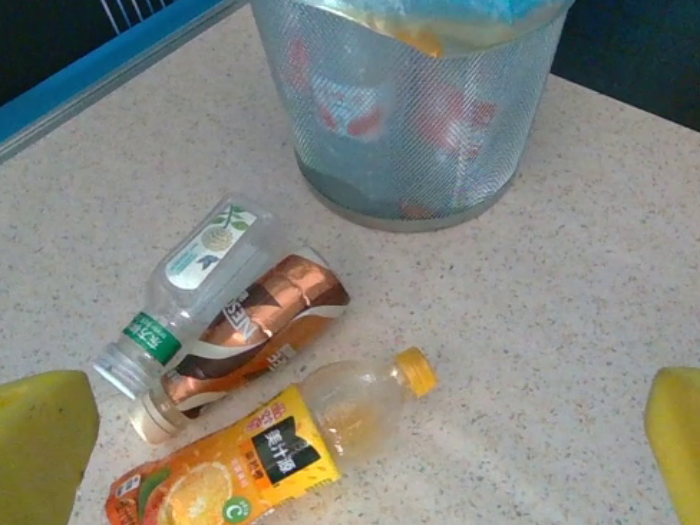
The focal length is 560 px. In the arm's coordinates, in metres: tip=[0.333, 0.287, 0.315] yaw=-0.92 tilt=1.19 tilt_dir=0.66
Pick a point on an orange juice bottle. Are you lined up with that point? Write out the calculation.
Orange juice bottle: at (260, 449)
Going straight down, the gripper lands: below the image
Gap right in the image ≈ -0.073 m
Gap up in the image ≈ 0.068 m
Image right, in the arm's axes = (cos(yaw), sin(yaw)) = (cos(-0.92), sin(-0.92)) = (0.606, -0.796)
Image up, in the arm's axes = (-sin(yaw), cos(yaw)) = (0.796, 0.606)
Move = gap right × image right + gap up × image up = -0.073 × (0.606, -0.796) + 0.068 × (0.796, 0.606) = (0.010, 0.099) m
Target = tip + move = (0.333, 0.287) + (0.010, 0.099) = (0.343, 0.386) m
Distance to move = √(0.010² + 0.099²) = 0.100 m
Lined up (within 0.02 m)? 0.100 ≥ 0.02, so no
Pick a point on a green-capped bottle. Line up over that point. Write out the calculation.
Green-capped bottle: at (194, 271)
Going straight down, the gripper lands: below the image
Gap right in the image ≈ -0.133 m
Gap up in the image ≈ 0.189 m
Image right, in the arm's axes = (cos(yaw), sin(yaw)) = (cos(-0.92), sin(-0.92)) = (0.606, -0.796)
Image up, in the arm's axes = (-sin(yaw), cos(yaw)) = (0.796, 0.606)
Move = gap right × image right + gap up × image up = -0.133 × (0.606, -0.796) + 0.189 × (0.796, 0.606) = (0.070, 0.220) m
Target = tip + move = (0.333, 0.287) + (0.070, 0.220) = (0.403, 0.507) m
Distance to move = √(0.070² + 0.220²) = 0.231 m
Lined up already (within 0.02 m)? 0.231 ≥ 0.02, so no
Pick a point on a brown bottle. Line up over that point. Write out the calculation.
Brown bottle: at (260, 320)
Going straight down, the gripper lands: below the image
Gap right in the image ≈ -0.082 m
Gap up in the image ≈ 0.150 m
Image right, in the arm's axes = (cos(yaw), sin(yaw)) = (cos(-0.92), sin(-0.92)) = (0.606, -0.796)
Image up, in the arm's axes = (-sin(yaw), cos(yaw)) = (0.796, 0.606)
Move = gap right × image right + gap up × image up = -0.082 × (0.606, -0.796) + 0.150 × (0.796, 0.606) = (0.070, 0.156) m
Target = tip + move = (0.333, 0.287) + (0.070, 0.156) = (0.403, 0.443) m
Distance to move = √(0.070² + 0.156²) = 0.171 m
Lined up already (within 0.02 m)? 0.171 ≥ 0.02, so no
